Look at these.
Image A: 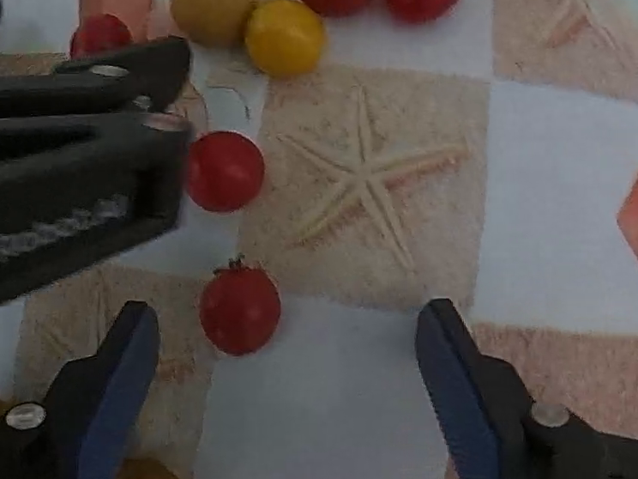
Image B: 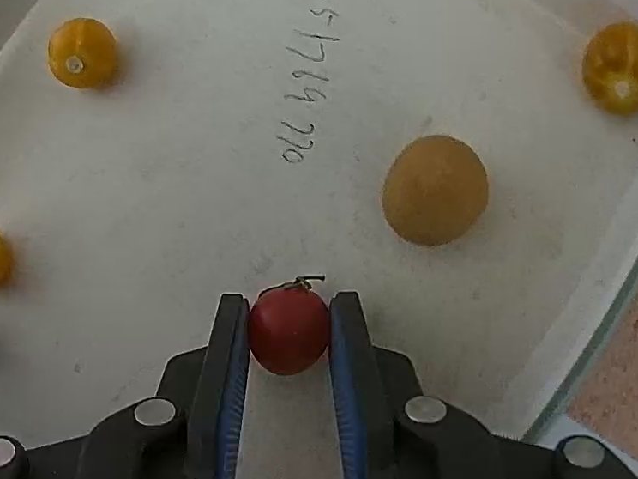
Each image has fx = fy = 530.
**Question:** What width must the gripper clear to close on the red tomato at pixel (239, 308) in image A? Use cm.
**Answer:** About 2.0 centimeters

